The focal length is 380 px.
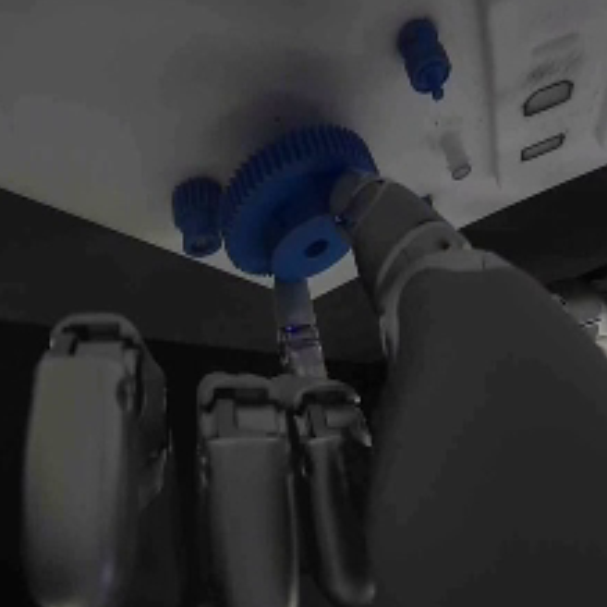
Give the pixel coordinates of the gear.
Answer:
[295,195]

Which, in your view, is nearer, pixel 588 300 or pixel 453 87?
pixel 453 87

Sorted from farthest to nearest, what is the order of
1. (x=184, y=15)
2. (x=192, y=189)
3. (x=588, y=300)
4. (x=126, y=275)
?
(x=588, y=300)
(x=126, y=275)
(x=192, y=189)
(x=184, y=15)

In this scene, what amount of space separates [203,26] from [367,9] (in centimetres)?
4.8

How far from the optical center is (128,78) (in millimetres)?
101

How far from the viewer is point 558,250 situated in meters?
0.362

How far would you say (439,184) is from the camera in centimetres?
19.6

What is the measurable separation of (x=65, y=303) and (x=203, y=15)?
0.572 ft

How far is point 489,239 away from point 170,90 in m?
0.268

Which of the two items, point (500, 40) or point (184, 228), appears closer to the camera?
point (500, 40)

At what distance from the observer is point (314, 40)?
4.18 inches

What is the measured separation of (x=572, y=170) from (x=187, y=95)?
229 millimetres

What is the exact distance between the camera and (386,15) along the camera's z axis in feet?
0.333

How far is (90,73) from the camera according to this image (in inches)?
3.74

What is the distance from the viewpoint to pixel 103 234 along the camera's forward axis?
0.163 m

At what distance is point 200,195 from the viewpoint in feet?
0.486

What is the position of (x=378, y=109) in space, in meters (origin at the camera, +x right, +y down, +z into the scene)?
(0.028, -0.062, 0.138)

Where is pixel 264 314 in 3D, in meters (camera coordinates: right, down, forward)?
(-0.033, 0.007, 0.323)
